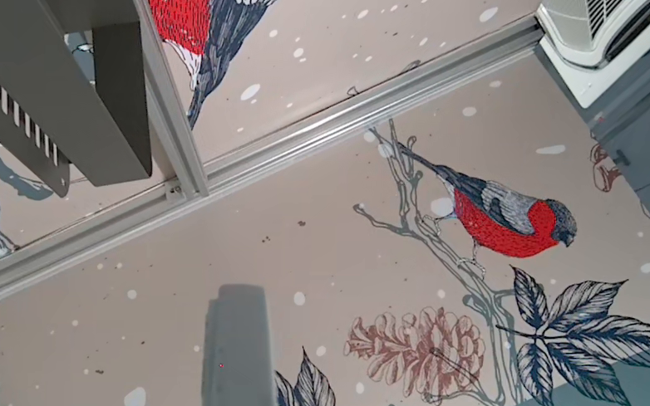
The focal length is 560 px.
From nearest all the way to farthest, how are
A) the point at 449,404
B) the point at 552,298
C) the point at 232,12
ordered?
the point at 232,12
the point at 449,404
the point at 552,298

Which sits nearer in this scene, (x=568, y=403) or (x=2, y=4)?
(x=2, y=4)

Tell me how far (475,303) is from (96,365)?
50.2 centimetres

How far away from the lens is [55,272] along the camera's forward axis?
741mm

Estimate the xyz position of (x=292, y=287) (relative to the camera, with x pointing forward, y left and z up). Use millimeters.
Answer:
(753, 49, -107)

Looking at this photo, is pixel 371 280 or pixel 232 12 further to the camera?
pixel 371 280

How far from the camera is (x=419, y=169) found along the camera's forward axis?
0.817 m

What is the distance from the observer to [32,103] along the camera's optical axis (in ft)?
0.771

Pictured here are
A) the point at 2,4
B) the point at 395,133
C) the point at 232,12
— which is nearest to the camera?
the point at 2,4

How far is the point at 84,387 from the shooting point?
2.289 ft

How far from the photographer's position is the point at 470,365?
2.404ft

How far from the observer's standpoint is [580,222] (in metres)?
0.797

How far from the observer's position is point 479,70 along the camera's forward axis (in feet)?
2.832

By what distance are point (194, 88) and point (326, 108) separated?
24.7cm

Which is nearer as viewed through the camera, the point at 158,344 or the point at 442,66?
the point at 158,344

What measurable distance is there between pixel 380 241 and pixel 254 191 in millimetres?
185

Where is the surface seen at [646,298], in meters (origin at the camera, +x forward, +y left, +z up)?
(0.766, -0.384, -0.113)

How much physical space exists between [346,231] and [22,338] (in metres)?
0.469

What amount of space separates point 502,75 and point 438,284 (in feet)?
1.007

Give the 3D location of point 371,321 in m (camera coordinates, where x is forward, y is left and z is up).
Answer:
(0.744, -0.054, -0.145)

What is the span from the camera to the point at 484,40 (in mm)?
857

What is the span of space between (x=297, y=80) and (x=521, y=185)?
333 millimetres

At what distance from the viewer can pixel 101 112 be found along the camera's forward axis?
0.837 feet
